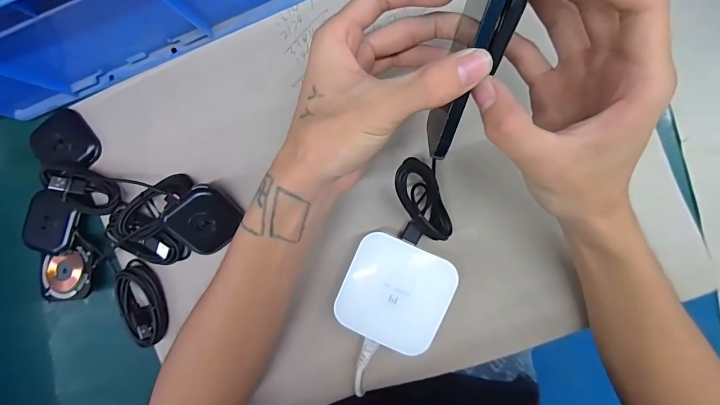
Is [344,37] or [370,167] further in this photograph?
[370,167]

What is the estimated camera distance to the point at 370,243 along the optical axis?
1.011ft

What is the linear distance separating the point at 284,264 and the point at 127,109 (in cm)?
24.1

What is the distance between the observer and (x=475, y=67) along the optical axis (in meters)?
0.176

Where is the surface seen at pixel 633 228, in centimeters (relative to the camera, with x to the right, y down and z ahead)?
(16.5, 1.6, 21.9)

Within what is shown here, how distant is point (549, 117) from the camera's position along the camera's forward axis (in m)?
0.228

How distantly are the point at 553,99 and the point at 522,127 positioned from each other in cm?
6.2

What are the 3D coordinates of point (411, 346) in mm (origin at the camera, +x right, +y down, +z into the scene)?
(44, 123, 308)

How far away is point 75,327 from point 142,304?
0.094 metres

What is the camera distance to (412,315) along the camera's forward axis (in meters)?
0.305

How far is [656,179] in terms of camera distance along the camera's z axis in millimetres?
305

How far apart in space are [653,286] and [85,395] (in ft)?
1.722

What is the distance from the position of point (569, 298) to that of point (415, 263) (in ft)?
0.451

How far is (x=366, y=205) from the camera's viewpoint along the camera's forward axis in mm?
331

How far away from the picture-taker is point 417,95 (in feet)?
0.577

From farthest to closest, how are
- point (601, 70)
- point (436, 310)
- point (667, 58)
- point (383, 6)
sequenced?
1. point (436, 310)
2. point (383, 6)
3. point (601, 70)
4. point (667, 58)

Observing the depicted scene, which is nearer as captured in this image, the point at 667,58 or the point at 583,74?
the point at 667,58

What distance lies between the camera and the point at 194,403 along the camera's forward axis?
26.3 cm

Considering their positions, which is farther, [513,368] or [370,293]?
[513,368]

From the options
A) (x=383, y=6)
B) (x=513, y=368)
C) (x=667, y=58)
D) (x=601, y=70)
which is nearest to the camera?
(x=667, y=58)

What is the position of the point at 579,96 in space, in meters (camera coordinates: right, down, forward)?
(0.128, -0.062, 0.210)

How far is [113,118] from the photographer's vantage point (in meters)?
0.344

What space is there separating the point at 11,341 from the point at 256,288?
0.350m
